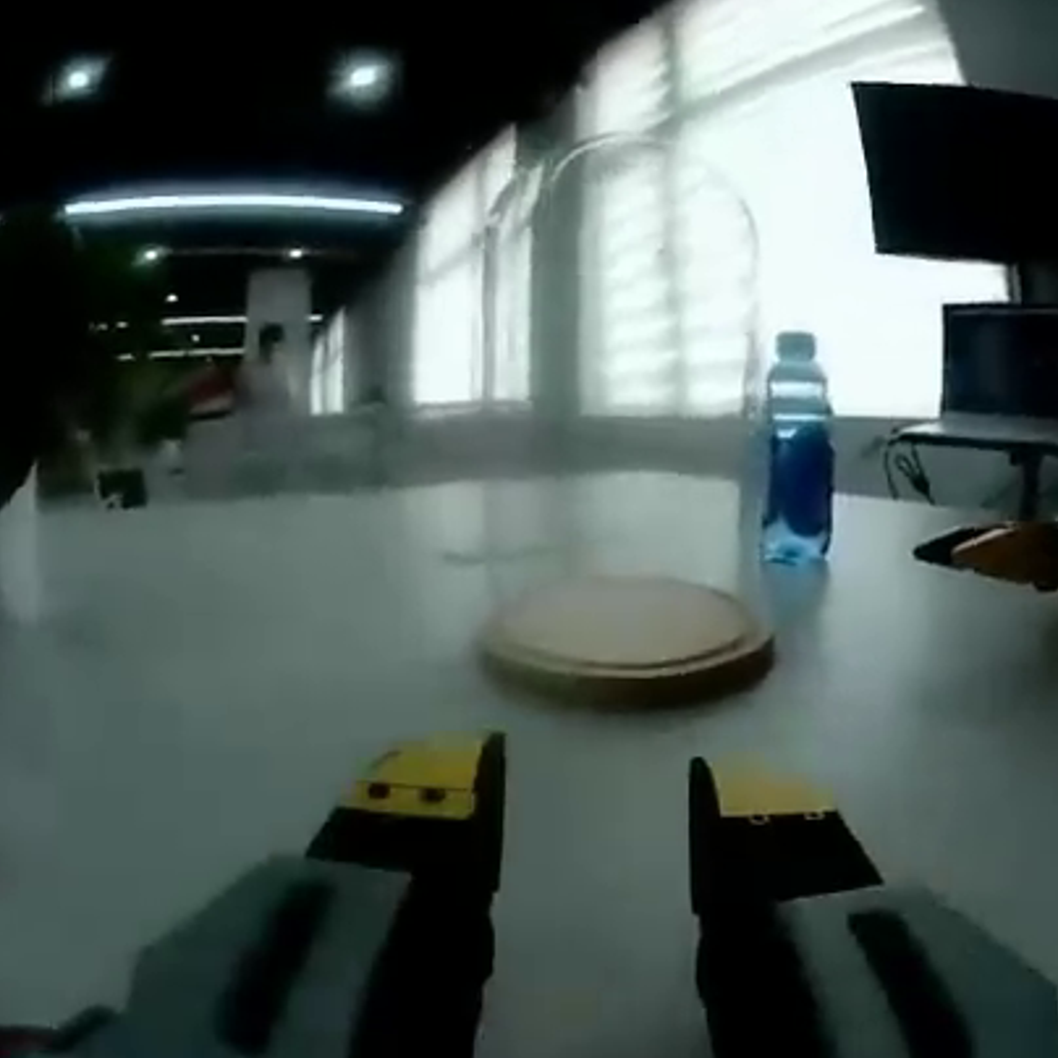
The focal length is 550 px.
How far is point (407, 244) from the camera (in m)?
4.373
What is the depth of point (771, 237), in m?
1.635
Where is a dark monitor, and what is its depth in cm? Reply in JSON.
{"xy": [1020, 357], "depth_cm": 82.8}
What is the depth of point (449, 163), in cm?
361.3
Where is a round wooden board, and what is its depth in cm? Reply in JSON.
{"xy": [593, 642], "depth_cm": 28.6}
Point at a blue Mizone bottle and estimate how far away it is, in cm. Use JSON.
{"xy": [797, 394], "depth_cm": 48.2}
